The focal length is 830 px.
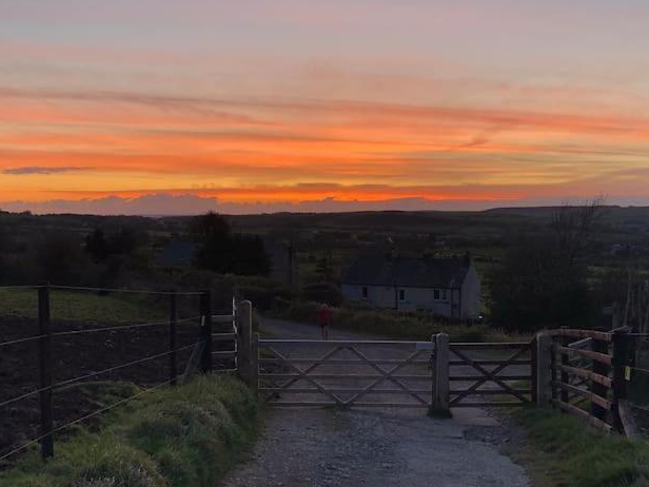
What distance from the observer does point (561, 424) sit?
11.7m

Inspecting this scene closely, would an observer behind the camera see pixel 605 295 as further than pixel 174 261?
No

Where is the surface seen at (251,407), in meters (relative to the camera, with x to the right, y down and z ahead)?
(-1.09, 2.46, 12.48)

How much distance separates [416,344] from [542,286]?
99.6 feet

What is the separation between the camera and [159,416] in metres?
9.07

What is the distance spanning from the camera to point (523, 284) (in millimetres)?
43752

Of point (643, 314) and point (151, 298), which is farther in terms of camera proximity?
point (151, 298)

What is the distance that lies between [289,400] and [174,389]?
4.41 meters

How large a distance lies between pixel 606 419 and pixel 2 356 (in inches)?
482

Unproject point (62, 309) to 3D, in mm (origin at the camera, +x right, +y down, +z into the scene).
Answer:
(-10987, 2780, 35507)

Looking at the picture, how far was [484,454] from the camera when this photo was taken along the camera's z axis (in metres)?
10.8

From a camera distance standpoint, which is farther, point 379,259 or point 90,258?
point 379,259

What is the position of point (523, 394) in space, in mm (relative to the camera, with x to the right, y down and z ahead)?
(3661, 2790, 15032)

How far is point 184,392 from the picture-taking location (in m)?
11.1

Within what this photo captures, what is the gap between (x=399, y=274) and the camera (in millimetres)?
72760

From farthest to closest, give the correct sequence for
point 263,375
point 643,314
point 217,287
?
point 217,287 → point 643,314 → point 263,375

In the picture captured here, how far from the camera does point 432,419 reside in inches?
555

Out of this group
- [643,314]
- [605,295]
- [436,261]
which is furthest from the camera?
[436,261]

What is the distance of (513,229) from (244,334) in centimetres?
3974

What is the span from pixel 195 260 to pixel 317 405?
52.7m

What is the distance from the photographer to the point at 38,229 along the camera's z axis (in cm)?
6232

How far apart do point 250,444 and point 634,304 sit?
26.6 meters

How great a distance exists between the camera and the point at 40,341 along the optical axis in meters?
7.48
